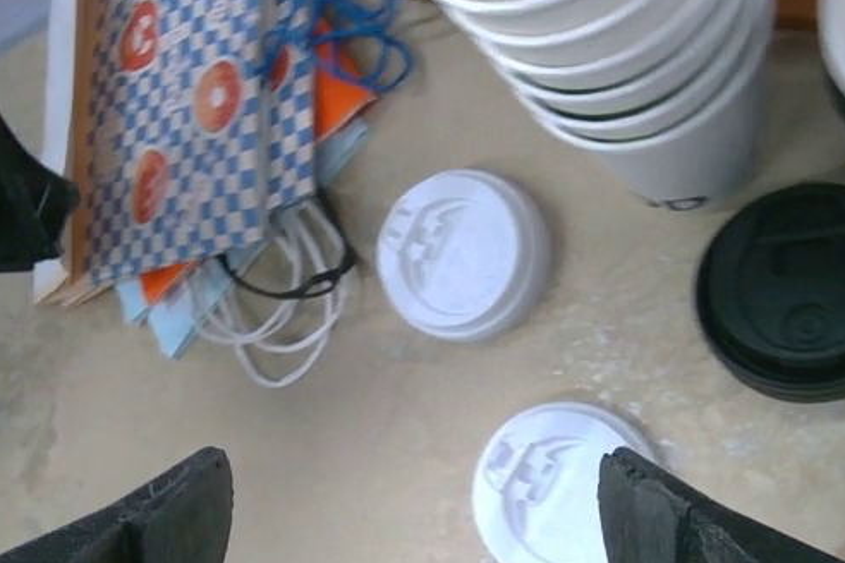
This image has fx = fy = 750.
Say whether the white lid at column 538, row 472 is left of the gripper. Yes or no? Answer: No
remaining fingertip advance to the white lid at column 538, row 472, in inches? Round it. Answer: 4
